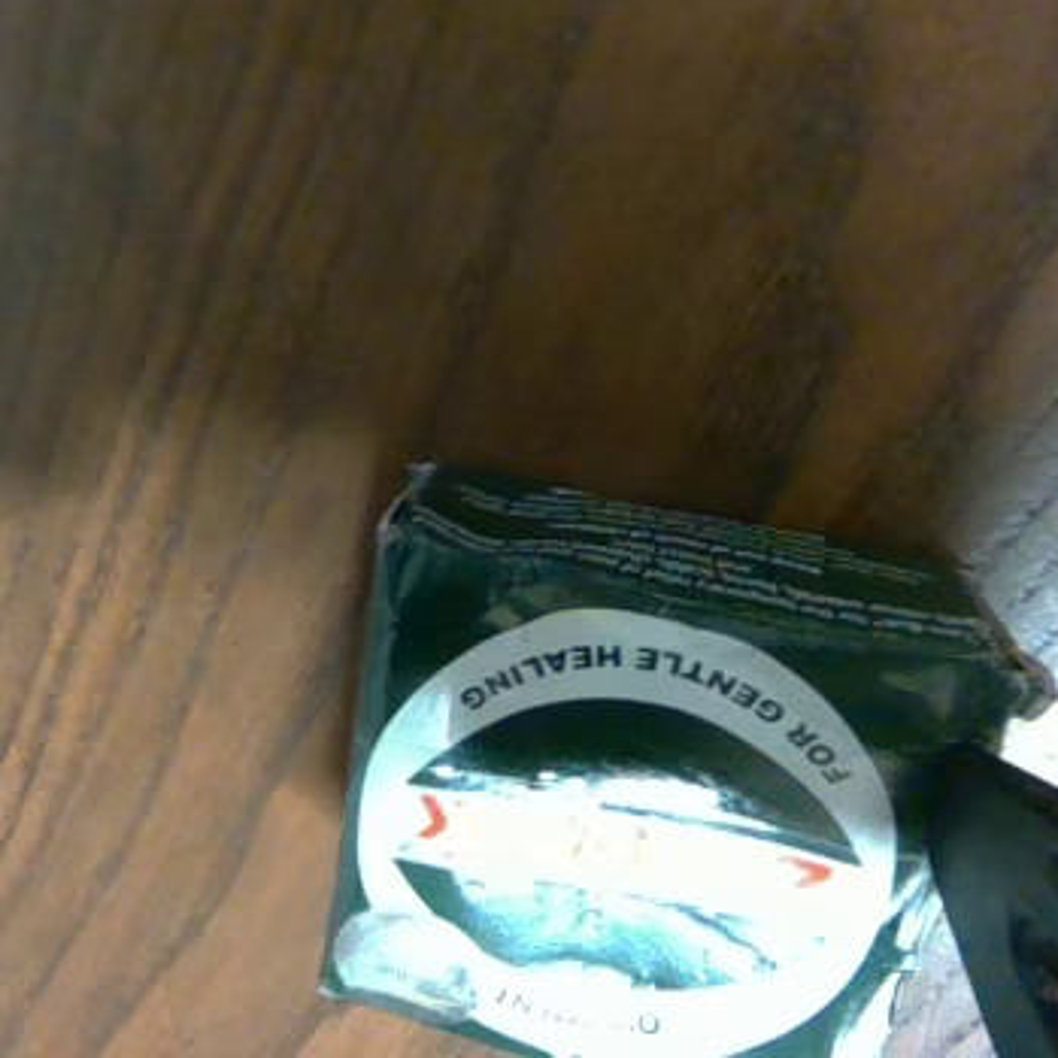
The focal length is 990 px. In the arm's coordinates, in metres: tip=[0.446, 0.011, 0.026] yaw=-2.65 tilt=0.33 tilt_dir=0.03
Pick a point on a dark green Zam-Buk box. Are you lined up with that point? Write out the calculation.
Dark green Zam-Buk box: at (674, 689)
Going straight down, the gripper lands at: (453, 814)
Error right in the image: about 0.021 m
Error up in the image: about 0.017 m
Image right, in the arm's axes = (cos(yaw), sin(yaw)) = (cos(-2.65), sin(-2.65)) = (-0.882, -0.472)
Image up, in the arm's axes = (-sin(yaw), cos(yaw)) = (0.472, -0.882)
Move = error right * image right + error up * image up = 0.021 * (-0.882, -0.472) + 0.017 * (0.472, -0.882) = (-0.010, -0.025) m
Target = tip + move = (0.446, 0.011) + (-0.010, -0.025) = (0.436, -0.014) m
Distance to move = sqrt((-0.010)^2 + (-0.025)^2) = 0.027 m
Lined up (within 0.02 m)? 0.027 >= 0.02, so no
